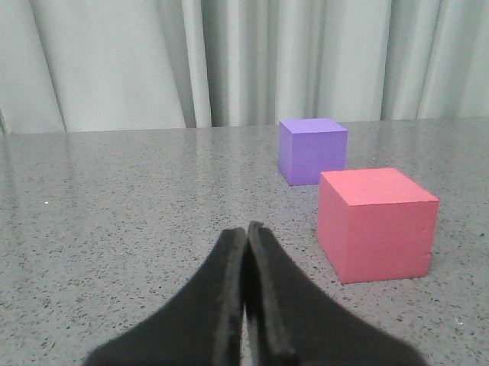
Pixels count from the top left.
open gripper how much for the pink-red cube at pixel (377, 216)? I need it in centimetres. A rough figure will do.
8 cm
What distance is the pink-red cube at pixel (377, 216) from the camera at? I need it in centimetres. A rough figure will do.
24 cm
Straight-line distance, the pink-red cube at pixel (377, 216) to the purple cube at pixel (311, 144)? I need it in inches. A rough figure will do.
7 in
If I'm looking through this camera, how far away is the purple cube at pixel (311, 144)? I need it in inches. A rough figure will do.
16 in
